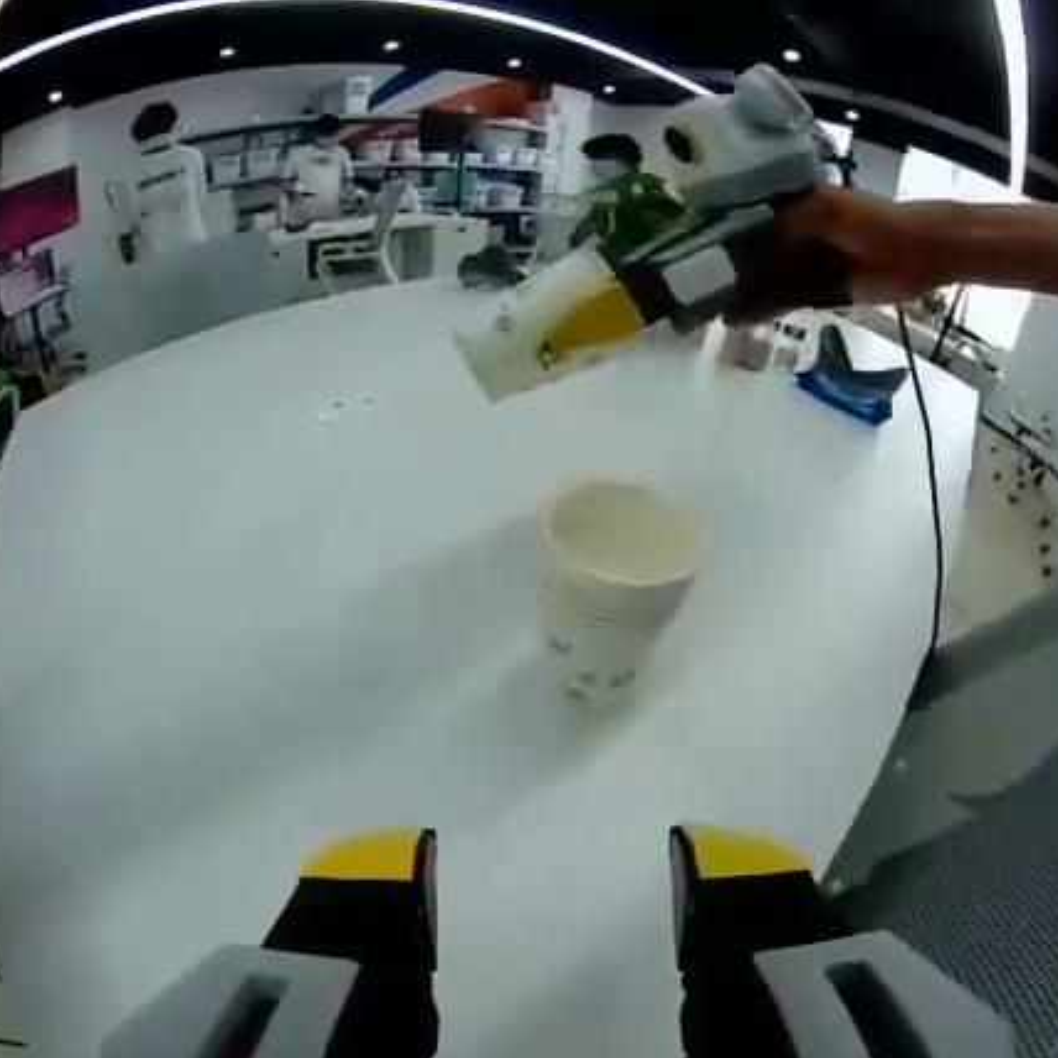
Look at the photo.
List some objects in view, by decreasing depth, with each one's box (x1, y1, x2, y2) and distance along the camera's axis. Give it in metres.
- white office chair: [314, 183, 405, 294]; 2.244 m
- blue plastic object: [796, 368, 892, 425]; 0.702 m
- white paper cup: [539, 482, 700, 705]; 0.255 m

